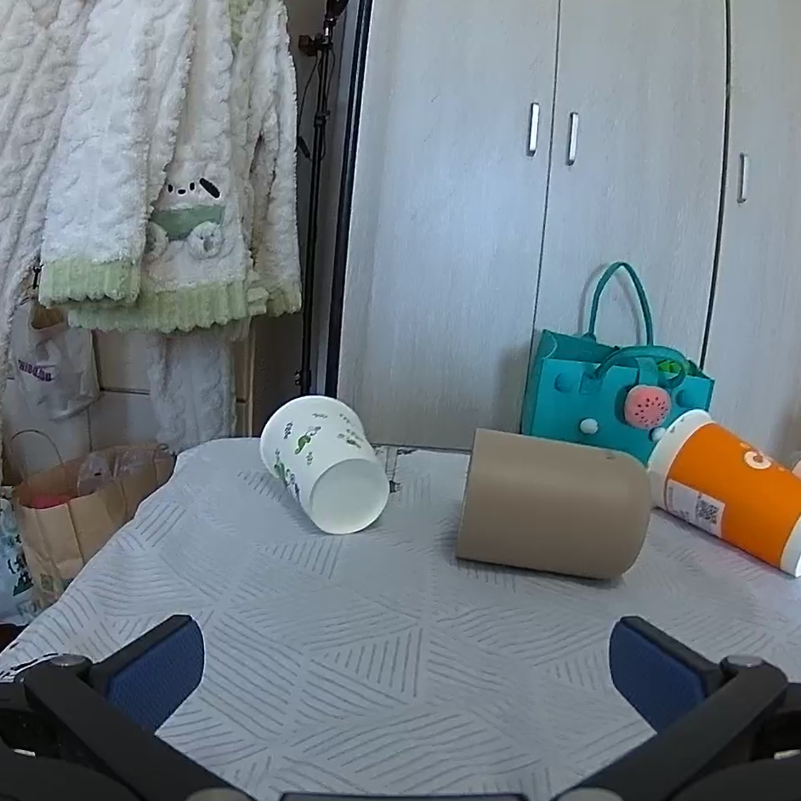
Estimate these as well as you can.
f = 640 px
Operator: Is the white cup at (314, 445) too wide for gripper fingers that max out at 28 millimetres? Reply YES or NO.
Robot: YES
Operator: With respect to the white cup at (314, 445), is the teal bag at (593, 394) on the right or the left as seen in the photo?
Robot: right
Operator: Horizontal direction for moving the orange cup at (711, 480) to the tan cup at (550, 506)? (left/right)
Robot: left
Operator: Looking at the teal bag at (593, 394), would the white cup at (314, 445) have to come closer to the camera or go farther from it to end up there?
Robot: farther
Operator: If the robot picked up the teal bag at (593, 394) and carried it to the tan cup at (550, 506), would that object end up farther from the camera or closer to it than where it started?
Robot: closer
